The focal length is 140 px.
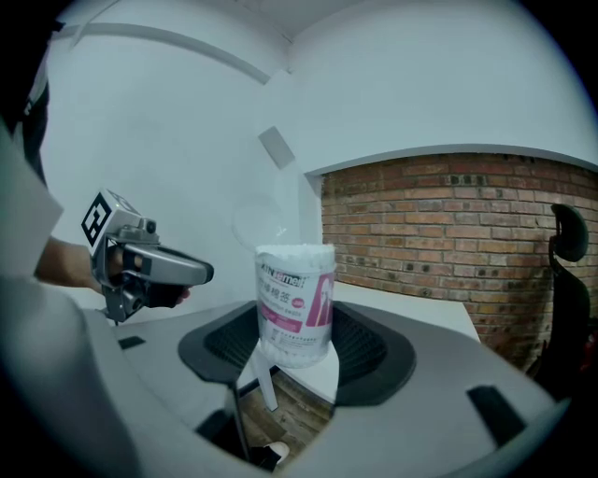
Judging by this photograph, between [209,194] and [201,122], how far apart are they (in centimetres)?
36.1

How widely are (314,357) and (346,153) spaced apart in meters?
0.745

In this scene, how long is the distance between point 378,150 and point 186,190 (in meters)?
0.831

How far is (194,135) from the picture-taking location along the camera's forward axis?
1.537ft

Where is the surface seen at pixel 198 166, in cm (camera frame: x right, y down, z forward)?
(-43.5, -29.9, 50.5)

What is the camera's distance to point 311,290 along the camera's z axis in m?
0.068

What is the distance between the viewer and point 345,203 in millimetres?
786

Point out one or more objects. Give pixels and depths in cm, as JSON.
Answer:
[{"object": "cotton swab tub", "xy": [295, 302], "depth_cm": 6.7}]

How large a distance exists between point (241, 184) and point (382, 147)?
0.684 m

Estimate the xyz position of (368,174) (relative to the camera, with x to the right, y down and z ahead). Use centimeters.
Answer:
(37.9, -32.9, 68.1)

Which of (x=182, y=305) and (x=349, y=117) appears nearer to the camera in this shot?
(x=182, y=305)

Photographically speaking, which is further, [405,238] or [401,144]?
[405,238]

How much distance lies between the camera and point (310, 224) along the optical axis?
2.734ft

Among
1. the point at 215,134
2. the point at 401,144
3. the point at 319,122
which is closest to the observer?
the point at 401,144

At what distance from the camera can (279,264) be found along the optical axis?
0.068m

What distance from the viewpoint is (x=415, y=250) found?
0.558 meters

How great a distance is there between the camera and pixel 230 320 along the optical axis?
60mm

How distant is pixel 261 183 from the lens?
0.752 metres
